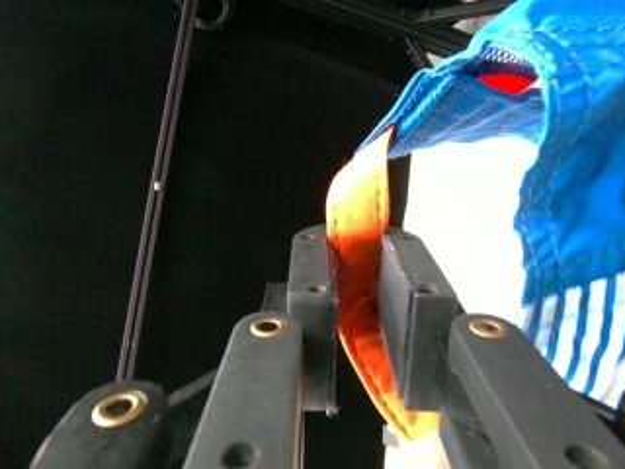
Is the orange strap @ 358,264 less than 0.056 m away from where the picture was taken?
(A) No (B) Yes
A
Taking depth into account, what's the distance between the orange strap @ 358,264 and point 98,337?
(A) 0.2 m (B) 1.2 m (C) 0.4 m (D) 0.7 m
B
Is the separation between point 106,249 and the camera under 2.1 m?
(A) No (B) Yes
B
